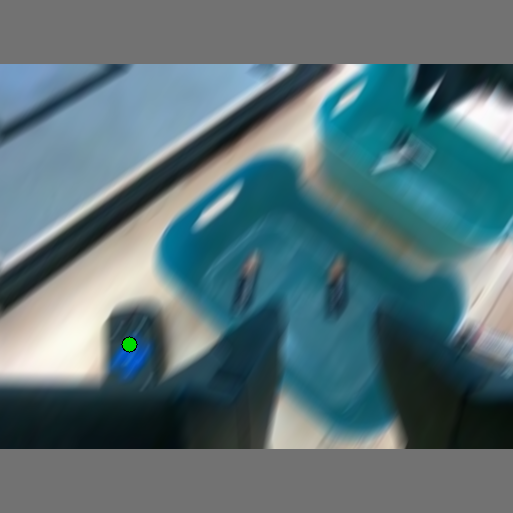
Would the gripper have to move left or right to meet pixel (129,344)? left
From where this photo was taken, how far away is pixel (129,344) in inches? 10.6
